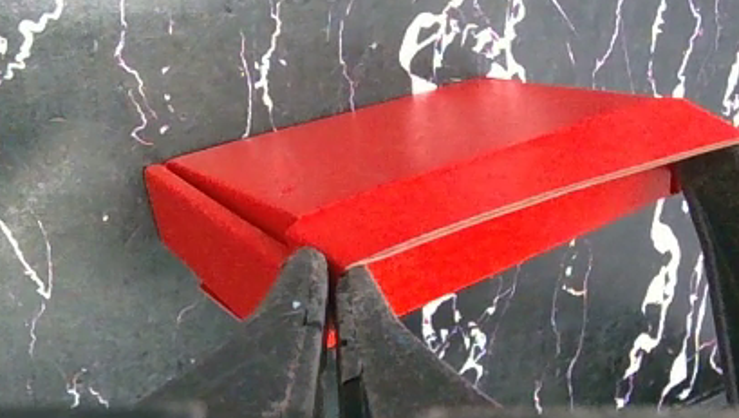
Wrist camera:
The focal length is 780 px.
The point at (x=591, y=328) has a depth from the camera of 36.3 cm.
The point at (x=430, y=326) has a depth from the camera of 30.3 cm.
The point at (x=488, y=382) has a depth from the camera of 33.3 cm.
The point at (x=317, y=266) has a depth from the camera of 13.5 cm.
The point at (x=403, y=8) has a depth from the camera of 25.1 cm.
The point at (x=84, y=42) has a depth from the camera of 19.8 cm.
